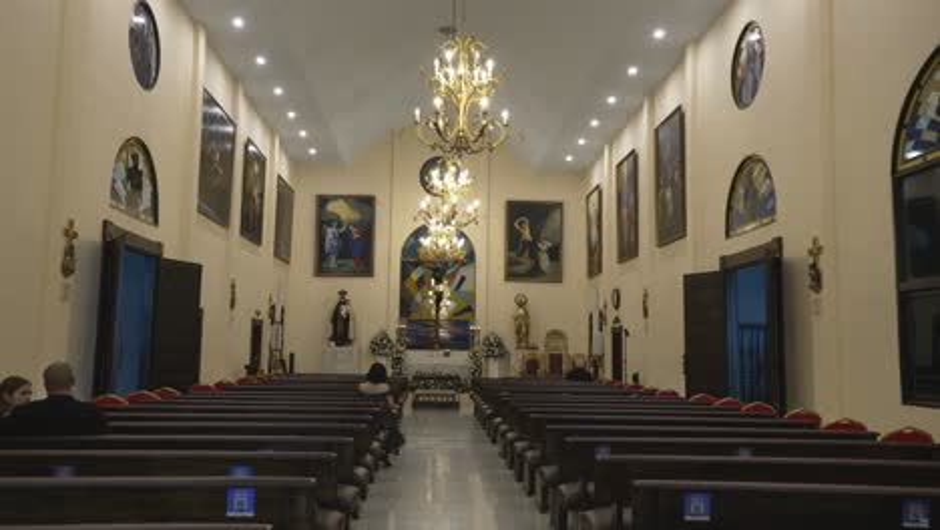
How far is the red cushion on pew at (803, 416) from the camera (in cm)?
705.1
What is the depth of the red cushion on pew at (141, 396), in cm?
806.2
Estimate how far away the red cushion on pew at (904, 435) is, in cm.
532.8
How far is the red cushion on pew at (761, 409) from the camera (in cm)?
791.4
